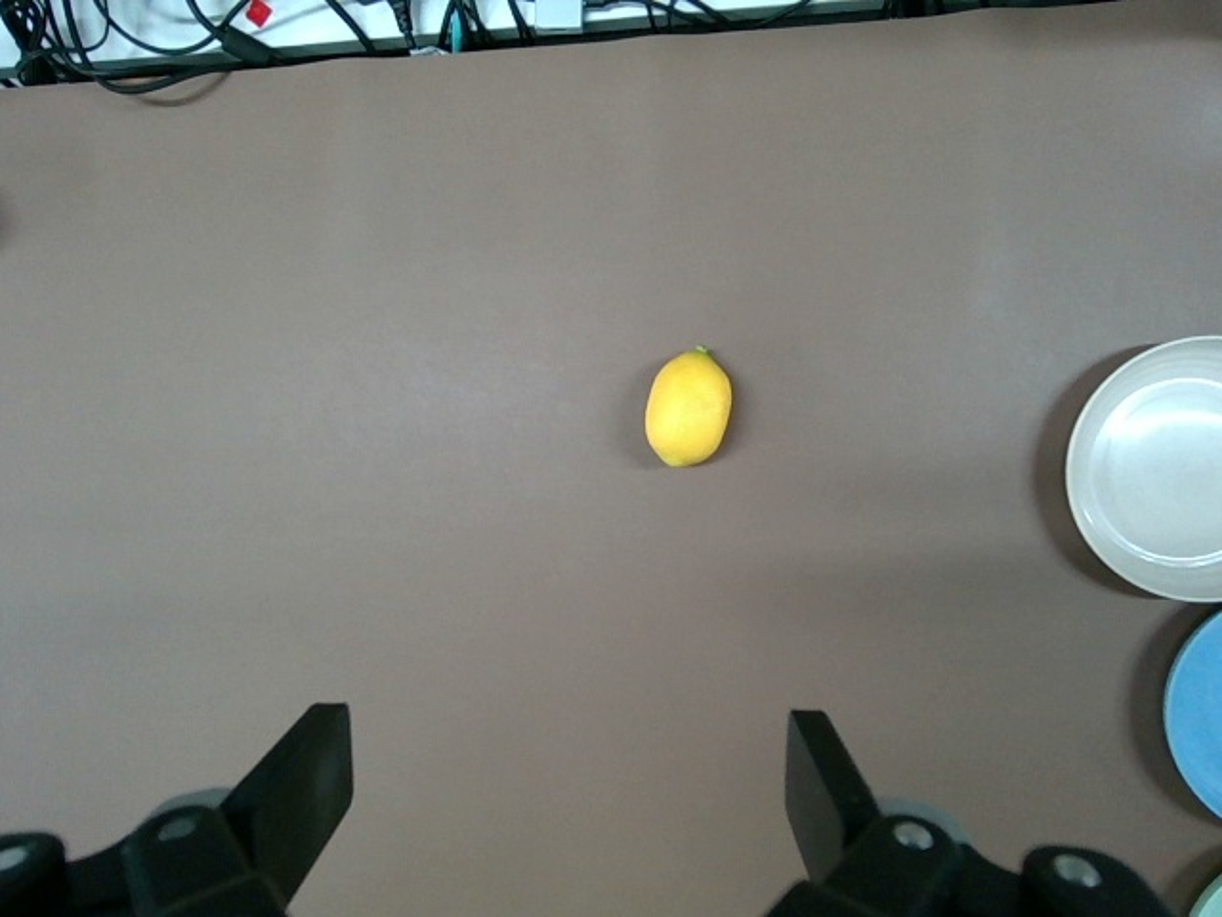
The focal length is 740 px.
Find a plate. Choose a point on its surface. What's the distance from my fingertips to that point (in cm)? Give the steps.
Where the fingertips would meet: pixel (570, 746), depth ~ 16.4 cm
Plate: pixel (1142, 463), depth ~ 55.8 cm
Ahead = object depth - fingertip depth = 55.8 - 16.4 = 39.4 cm
Right of the fingertips ~ 41.1 cm
Down from the fingertips ~ -6.5 cm
Total distance = sqrt(ahead**2 + right**2 + down**2) = sqrt(39.4**2 + 41.1**2 + (-6.5)**2) = 57.3 cm
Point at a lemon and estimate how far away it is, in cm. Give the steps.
Pixel: (690, 396)
Edge pixels: (688, 352), (688, 465)
Apparent span = 465 - 352 = 113 px
True span ~ 8.4 cm
Distance from the camera = focal length * true span / apparent span = 740 * 8.4 / 113 = 55.0 cm
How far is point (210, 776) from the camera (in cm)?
64.5
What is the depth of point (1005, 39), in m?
0.564
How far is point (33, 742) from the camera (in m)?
0.658
